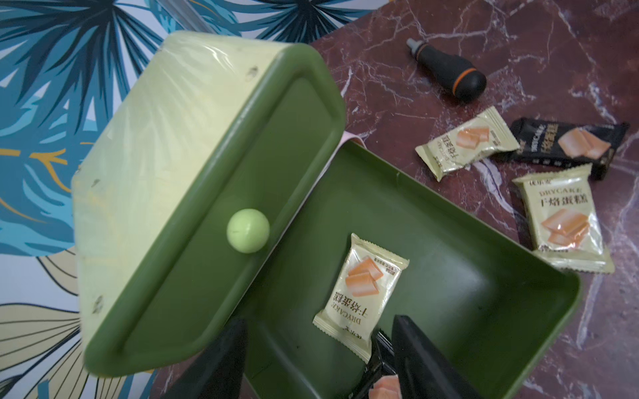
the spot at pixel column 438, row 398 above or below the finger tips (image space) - below
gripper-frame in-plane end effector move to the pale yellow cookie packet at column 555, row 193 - right: 22 centimeters, then up: 0 centimeters
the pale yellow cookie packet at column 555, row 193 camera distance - 20 centimeters
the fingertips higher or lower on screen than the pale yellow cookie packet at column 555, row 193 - lower
